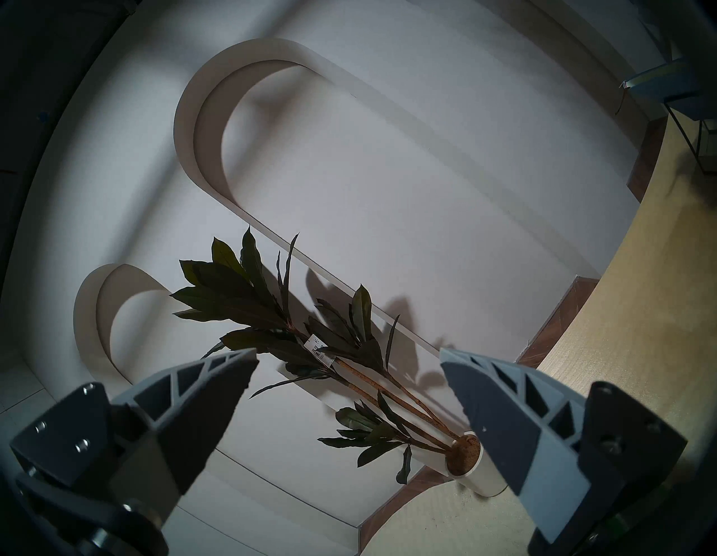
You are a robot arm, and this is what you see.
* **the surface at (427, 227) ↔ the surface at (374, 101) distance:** 646 millimetres.
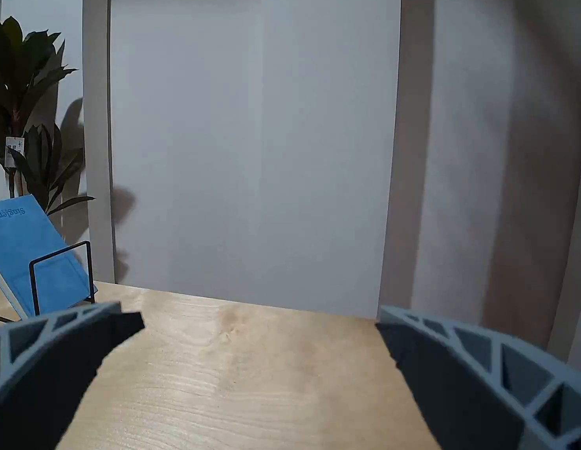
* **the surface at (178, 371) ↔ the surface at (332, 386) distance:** 206 millimetres.
